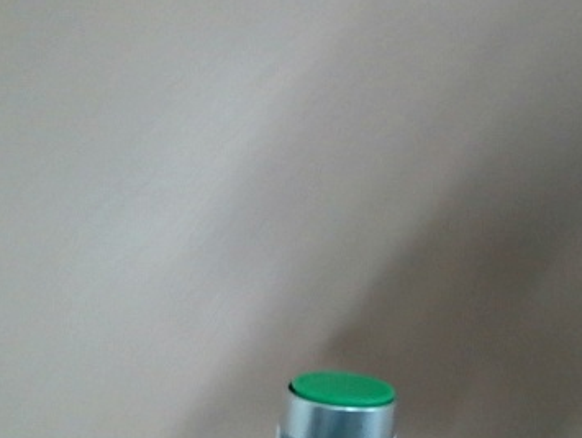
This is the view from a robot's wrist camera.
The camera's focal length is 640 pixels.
What's the z-distance of the green cap at (343, 389) from the camera?

roughly 5.9 inches

distance from camera to the surface at (230, 187)?

roughly 9.1 inches

How far are the surface at (64, 28) and the green cap at (343, 389) from each other?

roughly 6.2 inches

Say the depth of the surface at (327, 15).

roughly 8.8 inches

How far off is the surface at (279, 95) from whoever took this picture?

roughly 8.9 inches

please estimate depth for the surface at (212, 268)

roughly 9.2 inches

